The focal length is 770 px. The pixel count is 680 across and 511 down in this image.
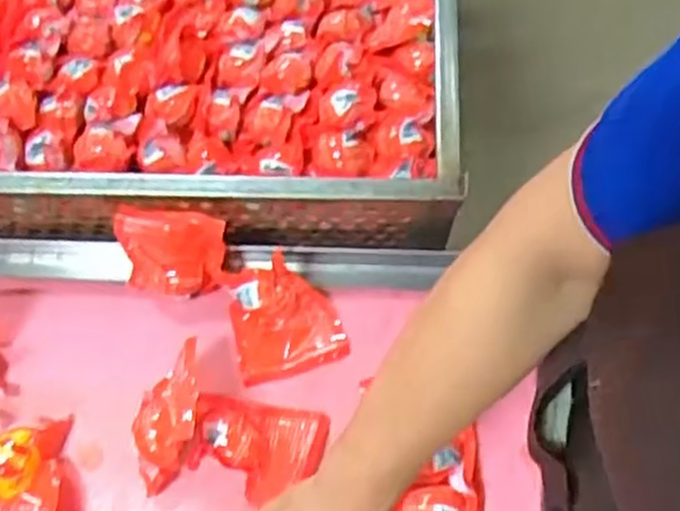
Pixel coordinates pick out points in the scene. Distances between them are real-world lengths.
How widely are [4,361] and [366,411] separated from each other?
38.5 cm

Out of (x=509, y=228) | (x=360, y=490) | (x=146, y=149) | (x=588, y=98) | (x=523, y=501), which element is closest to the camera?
(x=509, y=228)

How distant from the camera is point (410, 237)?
0.722 meters

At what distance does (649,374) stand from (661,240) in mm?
51

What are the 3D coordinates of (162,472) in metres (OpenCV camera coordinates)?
(-0.148, 0.180, 0.637)

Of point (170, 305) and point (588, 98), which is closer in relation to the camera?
point (170, 305)

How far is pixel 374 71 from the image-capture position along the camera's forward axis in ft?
2.435

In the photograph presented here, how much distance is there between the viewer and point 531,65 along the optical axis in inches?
78.75

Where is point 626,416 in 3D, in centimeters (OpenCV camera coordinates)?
(11.3, 6.4, 30.2)

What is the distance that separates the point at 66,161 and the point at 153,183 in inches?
5.93

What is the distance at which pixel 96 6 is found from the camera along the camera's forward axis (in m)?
0.806

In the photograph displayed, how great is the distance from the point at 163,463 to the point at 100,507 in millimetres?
72

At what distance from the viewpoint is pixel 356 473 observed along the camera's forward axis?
491 mm

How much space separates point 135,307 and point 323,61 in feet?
0.991

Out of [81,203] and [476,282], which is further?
[81,203]

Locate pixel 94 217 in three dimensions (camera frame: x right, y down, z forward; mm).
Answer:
(-222, -34, 697)

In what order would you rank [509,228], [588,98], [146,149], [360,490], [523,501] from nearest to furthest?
[509,228]
[360,490]
[523,501]
[146,149]
[588,98]

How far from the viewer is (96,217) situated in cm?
69.9

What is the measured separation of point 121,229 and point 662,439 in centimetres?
49.5

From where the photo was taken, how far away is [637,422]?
0.293 metres

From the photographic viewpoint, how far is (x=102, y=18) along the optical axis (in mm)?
805

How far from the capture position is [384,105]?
0.746m
